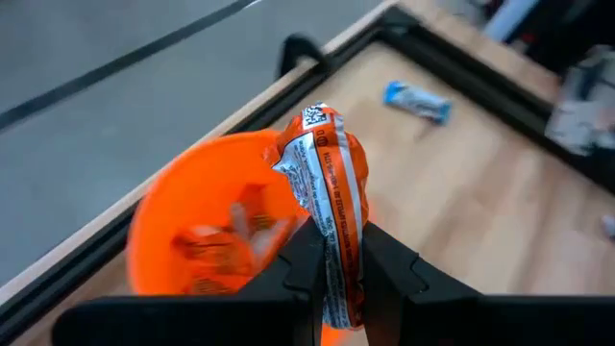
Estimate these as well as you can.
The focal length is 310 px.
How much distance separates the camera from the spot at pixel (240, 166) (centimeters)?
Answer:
23.4 cm.
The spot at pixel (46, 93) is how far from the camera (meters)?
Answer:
1.318 m.
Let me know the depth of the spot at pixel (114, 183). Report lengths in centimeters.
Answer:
117.6 cm.
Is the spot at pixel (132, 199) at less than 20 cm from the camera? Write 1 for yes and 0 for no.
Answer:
0
